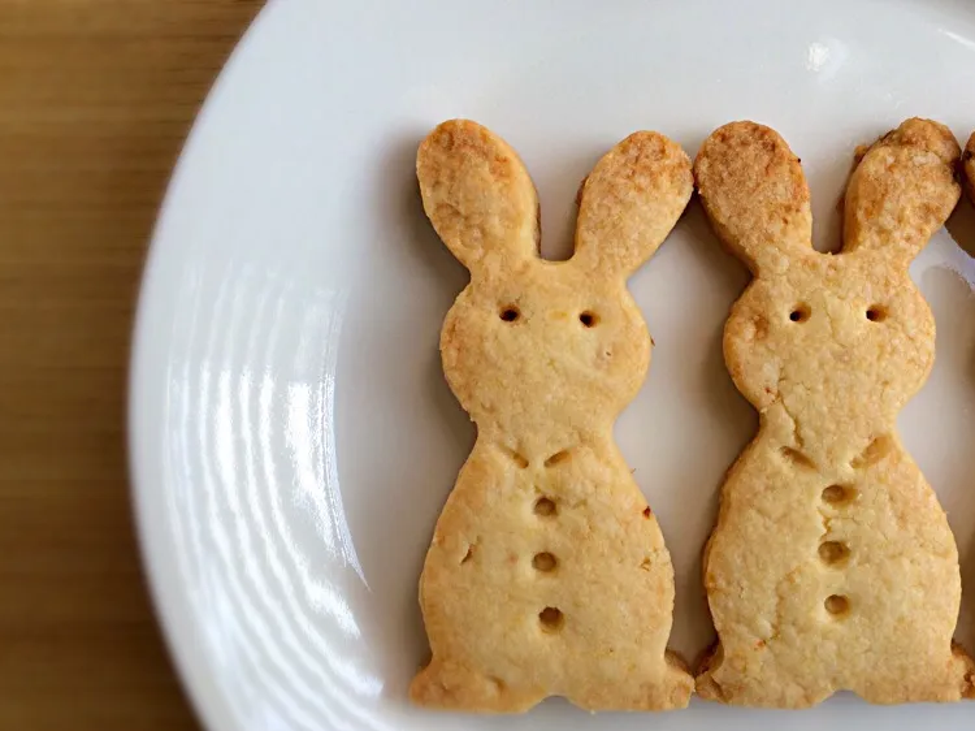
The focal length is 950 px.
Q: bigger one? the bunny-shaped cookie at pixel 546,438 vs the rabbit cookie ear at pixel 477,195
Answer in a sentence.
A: The bunny-shaped cookie wins.
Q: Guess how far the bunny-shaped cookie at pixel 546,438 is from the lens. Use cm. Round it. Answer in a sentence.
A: It's about 13 cm away.
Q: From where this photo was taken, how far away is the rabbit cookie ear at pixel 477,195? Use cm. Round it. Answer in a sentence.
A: That's 13 cm.
